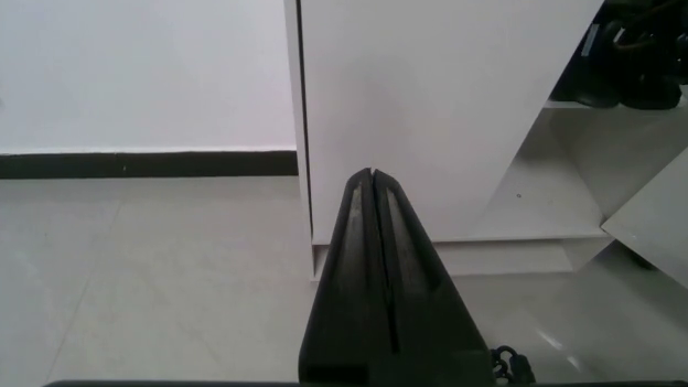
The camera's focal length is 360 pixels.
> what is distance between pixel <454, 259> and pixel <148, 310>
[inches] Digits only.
20
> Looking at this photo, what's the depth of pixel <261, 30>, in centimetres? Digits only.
50
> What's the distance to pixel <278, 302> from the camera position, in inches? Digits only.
22
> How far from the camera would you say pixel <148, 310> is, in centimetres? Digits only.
55
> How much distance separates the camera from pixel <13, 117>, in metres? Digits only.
0.58
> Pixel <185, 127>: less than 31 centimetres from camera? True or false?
false
